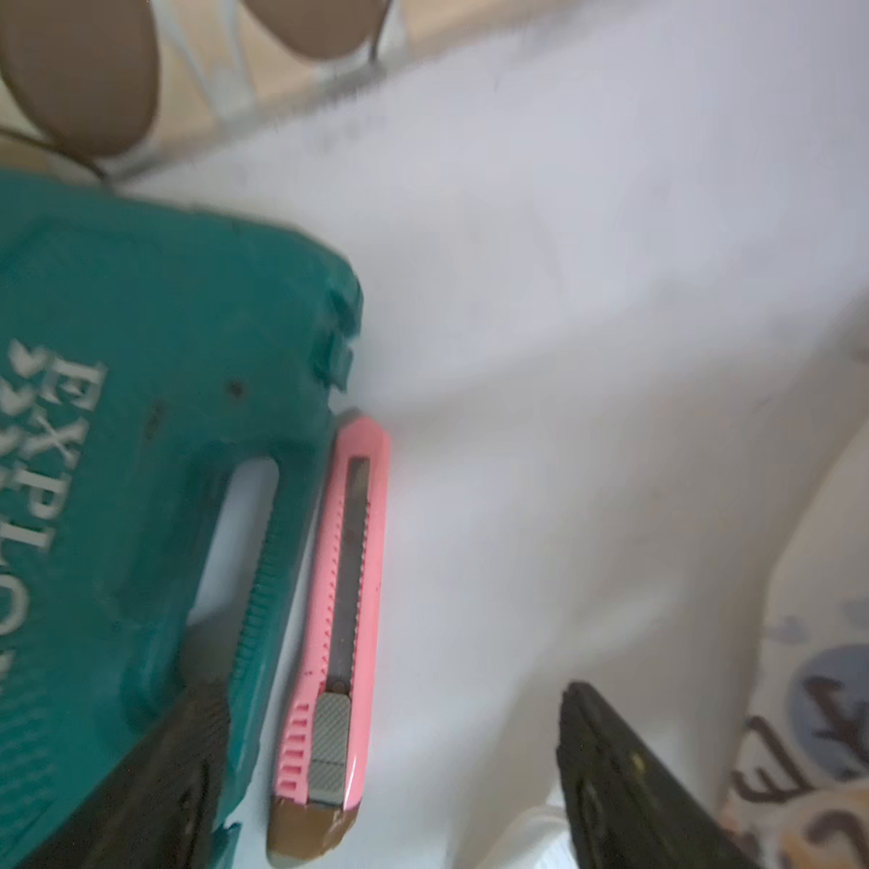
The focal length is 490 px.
- Starting from the current fingertip position, how should the arm move in the gripper frame to reach the green EXPLOIT tool case near <82, 345>?
A) 0.108 m left, then 0.037 m up, then 0.101 m forward B) 0.108 m right, then 0.037 m down, then 0.101 m forward C) 0.108 m right, then 0.037 m up, then 0.101 m forward D) 0.108 m left, then 0.037 m down, then 0.101 m forward
- A
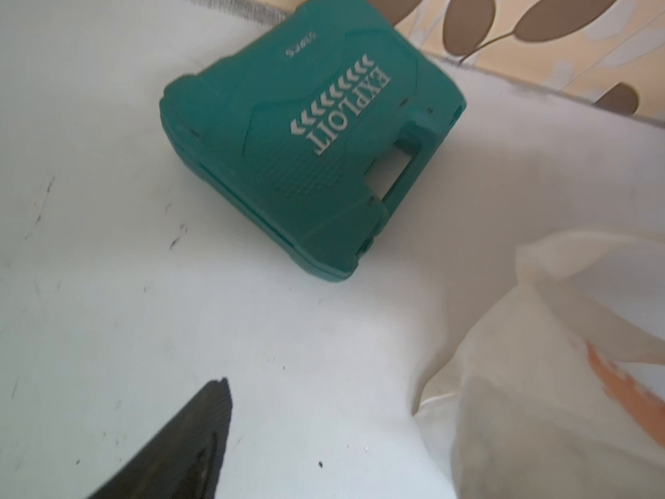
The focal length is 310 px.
- Starting from the current fingertip position, how should the arm move in the gripper frame to reach the green EXPLOIT tool case near <282, 124>?
A) 0.052 m right, then 0.043 m down, then 0.191 m forward B) 0.052 m right, then 0.043 m up, then 0.191 m forward C) 0.052 m left, then 0.043 m up, then 0.191 m forward D) 0.052 m left, then 0.043 m down, then 0.191 m forward
- C
